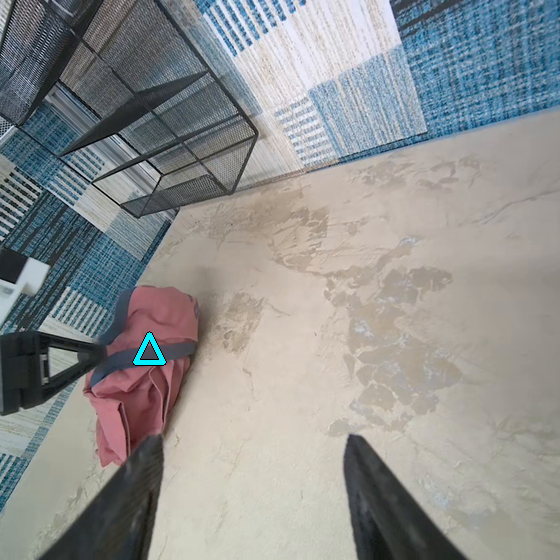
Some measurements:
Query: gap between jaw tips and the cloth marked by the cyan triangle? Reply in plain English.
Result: approx 32.6 cm
